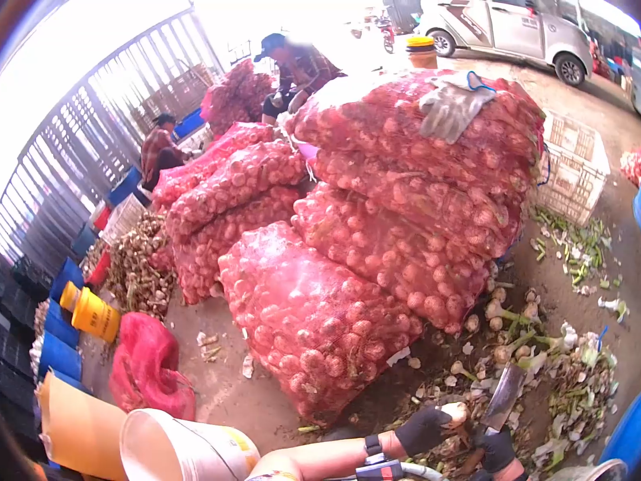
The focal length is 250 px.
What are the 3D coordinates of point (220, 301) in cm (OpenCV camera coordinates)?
(-43.4, 25.9, 97.3)

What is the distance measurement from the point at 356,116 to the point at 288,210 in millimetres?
611

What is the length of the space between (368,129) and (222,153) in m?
1.141

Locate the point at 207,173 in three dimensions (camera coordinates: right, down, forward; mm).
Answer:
(-625, -369, 1214)

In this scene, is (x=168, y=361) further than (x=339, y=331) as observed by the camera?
Yes

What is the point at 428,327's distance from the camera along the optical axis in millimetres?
639

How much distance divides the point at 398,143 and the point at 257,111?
1.897 metres

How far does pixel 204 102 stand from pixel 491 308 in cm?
246.7

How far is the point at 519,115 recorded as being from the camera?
0.316 m

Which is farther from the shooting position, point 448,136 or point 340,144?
point 340,144

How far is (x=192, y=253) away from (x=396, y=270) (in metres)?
0.821

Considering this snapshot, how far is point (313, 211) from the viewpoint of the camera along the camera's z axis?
859mm

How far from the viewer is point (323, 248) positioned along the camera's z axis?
804mm

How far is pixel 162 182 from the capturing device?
40.85 inches

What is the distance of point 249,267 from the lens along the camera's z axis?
74.7 cm

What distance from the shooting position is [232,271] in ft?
2.562

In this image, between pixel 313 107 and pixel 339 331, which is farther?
pixel 313 107

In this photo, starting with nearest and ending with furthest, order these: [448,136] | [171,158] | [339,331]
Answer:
[448,136]
[339,331]
[171,158]

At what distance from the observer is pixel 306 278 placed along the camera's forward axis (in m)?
0.698

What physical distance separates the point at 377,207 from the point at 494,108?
0.463 meters

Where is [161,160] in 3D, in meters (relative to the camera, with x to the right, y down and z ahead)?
(-1.399, -0.699, 1.745)

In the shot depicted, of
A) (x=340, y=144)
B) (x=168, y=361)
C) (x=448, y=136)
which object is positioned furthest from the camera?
(x=168, y=361)

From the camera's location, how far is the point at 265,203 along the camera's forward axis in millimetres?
1043
